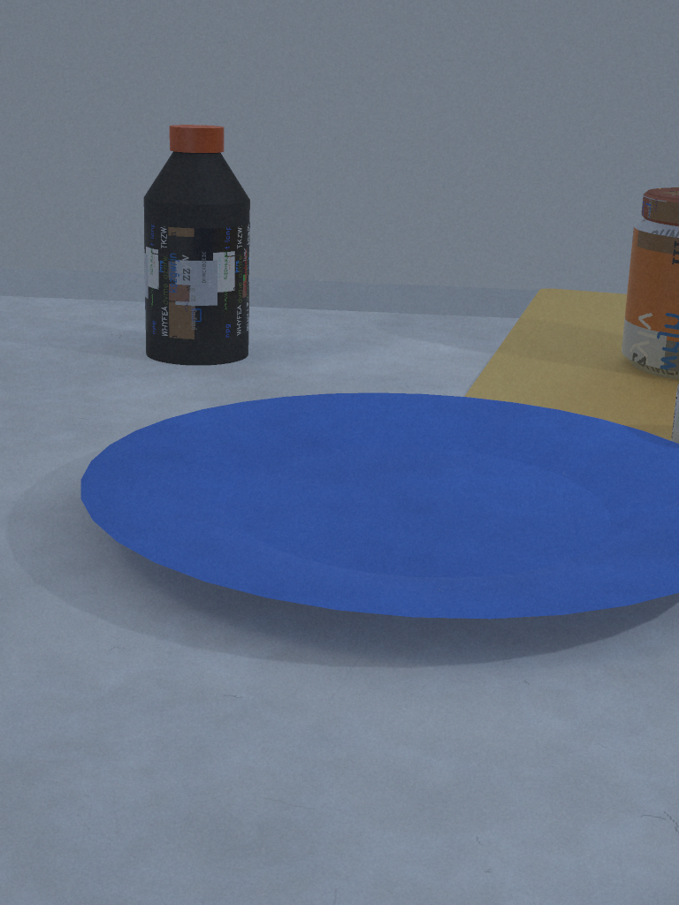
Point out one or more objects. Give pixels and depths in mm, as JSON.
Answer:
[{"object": "bottle", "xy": [196, 254], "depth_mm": 698}]

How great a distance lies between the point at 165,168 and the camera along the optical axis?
704 millimetres

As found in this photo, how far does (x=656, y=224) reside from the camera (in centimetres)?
70.5

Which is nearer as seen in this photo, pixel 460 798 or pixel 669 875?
pixel 669 875

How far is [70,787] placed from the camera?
308 millimetres

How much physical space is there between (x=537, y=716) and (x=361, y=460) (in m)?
0.211

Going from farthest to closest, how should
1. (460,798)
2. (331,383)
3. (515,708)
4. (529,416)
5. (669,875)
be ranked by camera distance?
1. (331,383)
2. (529,416)
3. (515,708)
4. (460,798)
5. (669,875)

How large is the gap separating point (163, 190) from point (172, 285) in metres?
0.052

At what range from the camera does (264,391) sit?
0.668 meters

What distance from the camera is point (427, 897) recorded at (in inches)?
10.71

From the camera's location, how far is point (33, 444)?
0.567 m

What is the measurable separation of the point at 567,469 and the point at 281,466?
11.9 centimetres

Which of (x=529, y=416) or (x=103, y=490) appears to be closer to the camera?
(x=103, y=490)

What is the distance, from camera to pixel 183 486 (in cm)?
48.8

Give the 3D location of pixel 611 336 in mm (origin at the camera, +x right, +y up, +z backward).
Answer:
(174, 74, -821)

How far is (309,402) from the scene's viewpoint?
1.949 ft

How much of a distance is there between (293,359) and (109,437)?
181 mm

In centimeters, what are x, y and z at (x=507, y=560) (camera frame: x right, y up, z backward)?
(5.7, -3.7, -44.1)
